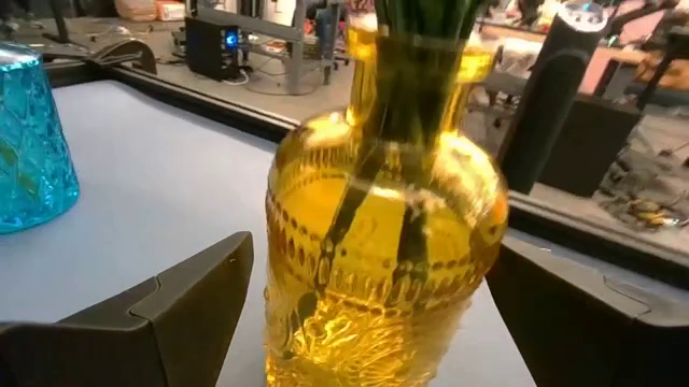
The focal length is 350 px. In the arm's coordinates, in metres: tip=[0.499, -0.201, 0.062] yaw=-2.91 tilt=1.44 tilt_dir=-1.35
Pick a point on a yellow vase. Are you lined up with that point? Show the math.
Yellow vase: pixel (385, 198)
Going straight down, the gripper lands at: (351, 375)
Error right in the image ~ -0.004 m
Error up in the image ~ -0.022 m (measured parallel to the ground, though from here the point appears above the landing spot)
Image right, in the arm's axes = (cos(yaw), sin(yaw)) = (cos(-2.91), sin(-2.91)) = (-0.973, -0.230)
Image up, in the arm's axes = (-sin(yaw), cos(yaw)) = (0.230, -0.973)
Move = error right * image right + error up * image up = -0.004 * (-0.973, -0.230) + (-0.022) * (0.230, -0.973) = (-0.001, 0.022) m
Goal = tip + move = (0.499, -0.201) + (-0.001, 0.022) = (0.498, -0.179) m
Length of the move = sqrt((-0.001)**2 + 0.022**2) = 0.022 m
Lined up (within 0.02 m)? 0.022 >= 0.02, so no
